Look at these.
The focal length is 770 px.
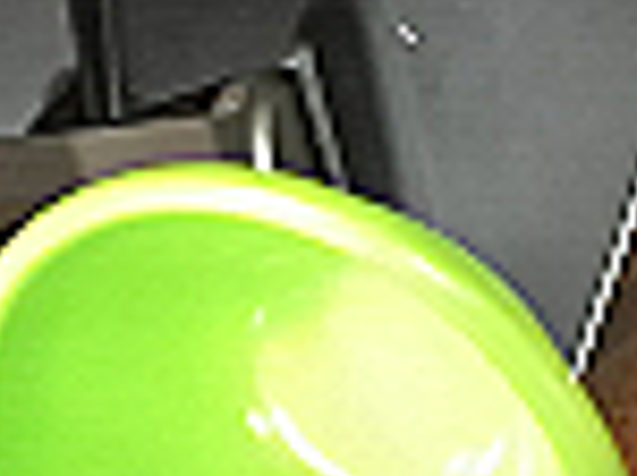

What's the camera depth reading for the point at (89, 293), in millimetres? Around 151mm.
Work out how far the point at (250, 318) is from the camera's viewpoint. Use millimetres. Around 165mm.
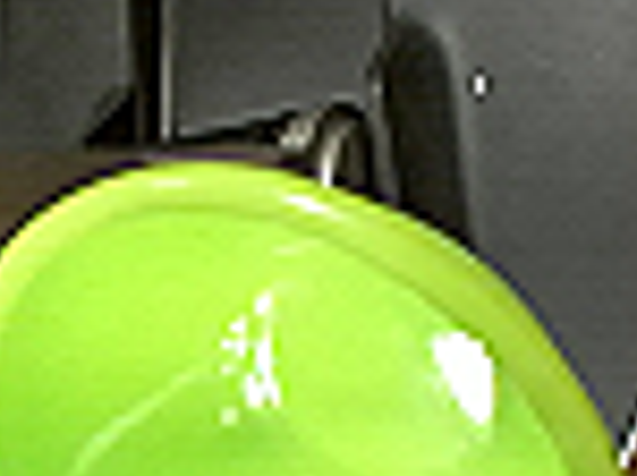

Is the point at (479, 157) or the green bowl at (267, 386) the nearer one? The green bowl at (267, 386).
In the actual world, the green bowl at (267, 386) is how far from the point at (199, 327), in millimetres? Around 20mm.
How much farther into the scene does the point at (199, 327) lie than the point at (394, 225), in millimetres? Around 47mm.
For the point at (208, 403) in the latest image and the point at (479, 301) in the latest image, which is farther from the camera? The point at (208, 403) in the latest image.
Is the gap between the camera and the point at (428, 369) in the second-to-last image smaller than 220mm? Yes.
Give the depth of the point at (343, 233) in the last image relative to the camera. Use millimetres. Around 123mm.
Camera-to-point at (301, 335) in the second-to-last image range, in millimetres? Around 165mm.
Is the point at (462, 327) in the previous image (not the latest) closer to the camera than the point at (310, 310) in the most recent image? Yes.
